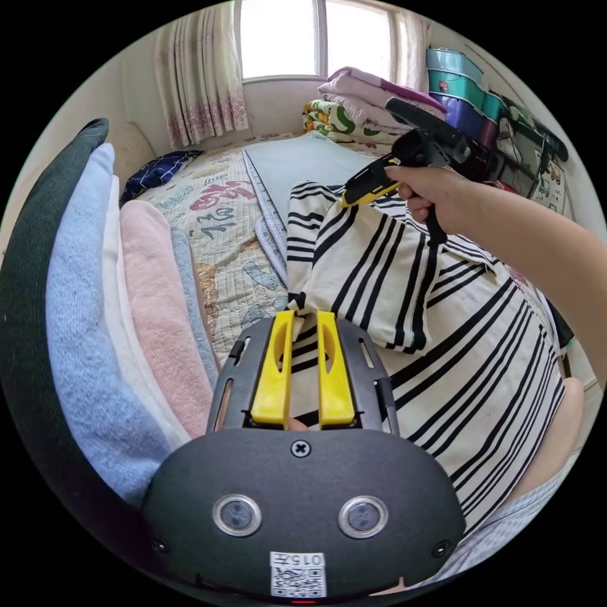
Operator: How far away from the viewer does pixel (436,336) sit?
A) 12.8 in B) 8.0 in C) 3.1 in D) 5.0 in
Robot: B
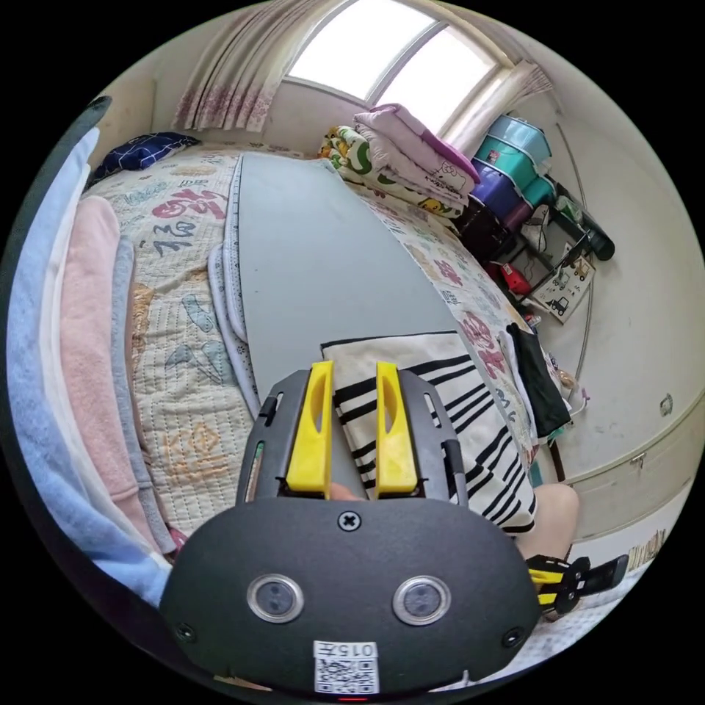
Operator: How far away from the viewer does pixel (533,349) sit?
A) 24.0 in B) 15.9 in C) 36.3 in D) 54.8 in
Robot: A
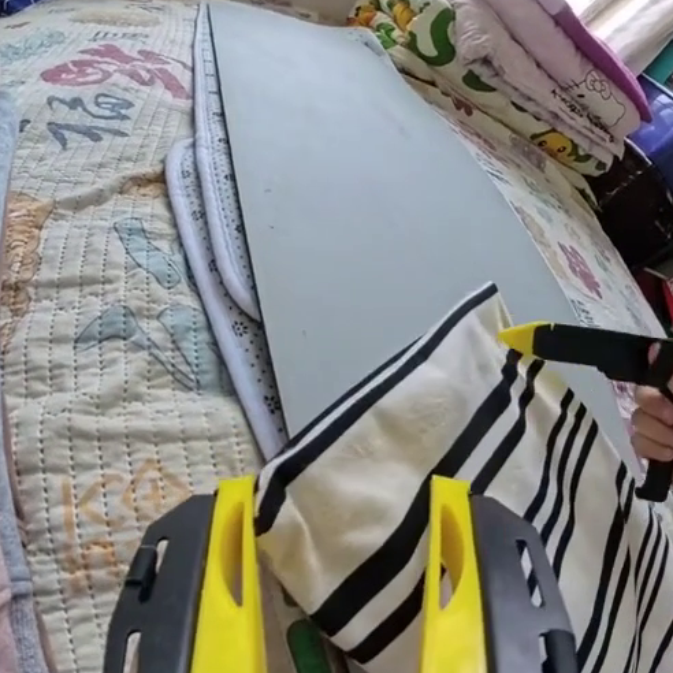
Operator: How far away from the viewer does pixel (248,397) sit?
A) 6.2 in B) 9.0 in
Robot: B
